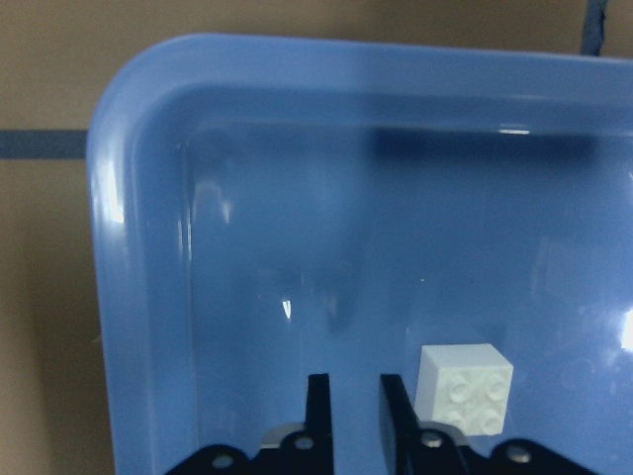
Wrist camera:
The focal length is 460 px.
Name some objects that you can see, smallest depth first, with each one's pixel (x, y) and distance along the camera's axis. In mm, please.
1. blue plastic tray: [269, 214]; 174 mm
2. white toy brick: [466, 387]; 182 mm

